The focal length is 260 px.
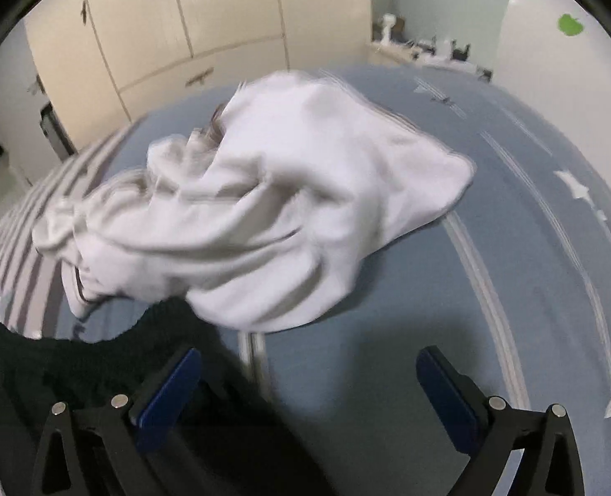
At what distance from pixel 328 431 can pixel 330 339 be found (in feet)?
0.19

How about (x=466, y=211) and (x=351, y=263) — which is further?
(x=466, y=211)

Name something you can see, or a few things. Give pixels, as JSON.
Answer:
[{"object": "white garment", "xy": [265, 216]}, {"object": "black garment", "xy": [79, 370]}]

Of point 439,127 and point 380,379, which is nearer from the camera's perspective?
point 380,379

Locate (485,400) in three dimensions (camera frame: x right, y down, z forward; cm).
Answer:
(6.1, 4.9, 5.9)

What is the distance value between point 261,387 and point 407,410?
90mm

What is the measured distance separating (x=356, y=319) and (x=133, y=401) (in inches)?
5.23

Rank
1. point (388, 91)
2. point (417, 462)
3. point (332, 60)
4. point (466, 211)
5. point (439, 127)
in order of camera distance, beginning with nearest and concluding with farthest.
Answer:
1. point (417, 462)
2. point (466, 211)
3. point (439, 127)
4. point (388, 91)
5. point (332, 60)

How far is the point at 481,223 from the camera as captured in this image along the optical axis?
0.631 ft

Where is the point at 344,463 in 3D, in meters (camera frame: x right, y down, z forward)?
(0.022, 0.120, 0.106)

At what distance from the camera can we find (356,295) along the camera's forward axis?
16.7 centimetres

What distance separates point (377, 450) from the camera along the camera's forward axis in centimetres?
10.9

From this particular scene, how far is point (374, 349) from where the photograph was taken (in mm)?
145

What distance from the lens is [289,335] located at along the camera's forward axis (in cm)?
15.5

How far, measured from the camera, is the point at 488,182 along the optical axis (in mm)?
223

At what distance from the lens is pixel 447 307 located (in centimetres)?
15.4

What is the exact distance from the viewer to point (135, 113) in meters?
0.91

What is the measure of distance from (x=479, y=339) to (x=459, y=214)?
112mm
